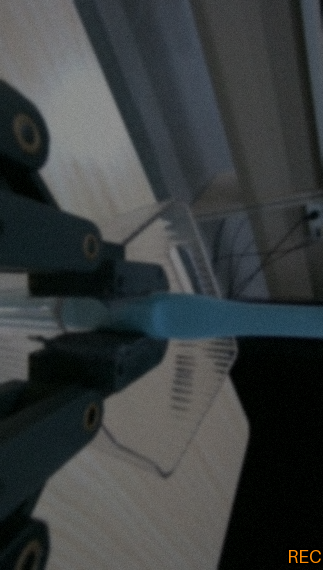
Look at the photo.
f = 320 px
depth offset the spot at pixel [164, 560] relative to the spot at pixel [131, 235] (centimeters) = 20.6
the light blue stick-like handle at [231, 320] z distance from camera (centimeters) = 8.4
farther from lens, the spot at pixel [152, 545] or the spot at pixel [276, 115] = spot at pixel [276, 115]
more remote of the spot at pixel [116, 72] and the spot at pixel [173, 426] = spot at pixel [116, 72]
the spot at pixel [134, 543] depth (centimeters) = 29.2
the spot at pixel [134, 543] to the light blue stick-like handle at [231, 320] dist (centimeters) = 31.0
